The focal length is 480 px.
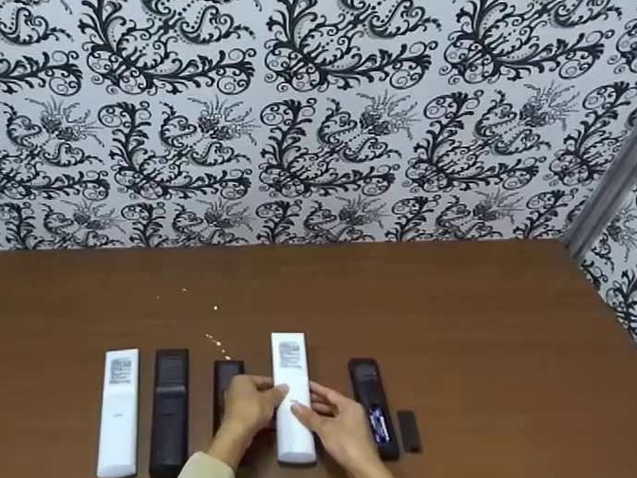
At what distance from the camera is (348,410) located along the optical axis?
62.9 centimetres

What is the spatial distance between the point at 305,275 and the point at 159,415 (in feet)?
1.159

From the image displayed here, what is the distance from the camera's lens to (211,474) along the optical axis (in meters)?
0.475

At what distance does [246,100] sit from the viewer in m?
0.679

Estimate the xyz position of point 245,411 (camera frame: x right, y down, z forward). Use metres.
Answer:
(-0.085, 0.200, 0.560)

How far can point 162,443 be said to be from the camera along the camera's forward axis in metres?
0.616

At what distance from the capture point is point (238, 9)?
58.2 cm

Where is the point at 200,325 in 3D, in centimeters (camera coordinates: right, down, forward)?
(-19.2, 14.2, 77.1)

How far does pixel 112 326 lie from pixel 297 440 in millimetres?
343

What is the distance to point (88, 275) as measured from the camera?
82.1 centimetres

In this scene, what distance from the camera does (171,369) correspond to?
688 mm

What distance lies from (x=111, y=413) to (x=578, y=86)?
2.649ft

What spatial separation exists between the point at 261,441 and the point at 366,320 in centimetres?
27.8

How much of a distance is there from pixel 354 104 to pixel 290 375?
39.8 centimetres

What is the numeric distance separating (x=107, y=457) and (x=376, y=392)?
373 mm

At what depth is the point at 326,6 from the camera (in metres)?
0.603

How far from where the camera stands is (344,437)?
601mm

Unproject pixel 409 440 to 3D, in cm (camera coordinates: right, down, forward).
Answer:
(11.6, 26.6, 68.4)
